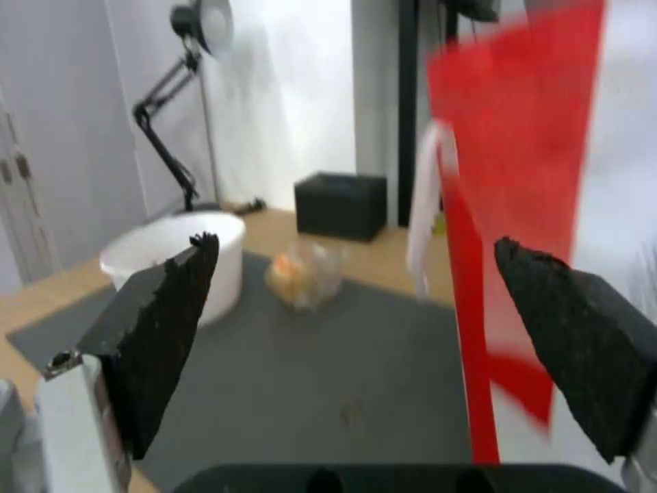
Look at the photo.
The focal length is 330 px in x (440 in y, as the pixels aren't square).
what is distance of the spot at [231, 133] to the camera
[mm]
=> Roughly 1065 mm
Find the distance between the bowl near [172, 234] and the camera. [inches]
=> Roughly 26.6 in
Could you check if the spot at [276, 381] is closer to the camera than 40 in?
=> Yes
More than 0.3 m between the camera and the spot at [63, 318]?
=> Yes
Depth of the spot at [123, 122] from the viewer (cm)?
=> Roughly 121.3 cm
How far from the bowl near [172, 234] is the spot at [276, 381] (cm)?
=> Roughly 36.4 cm
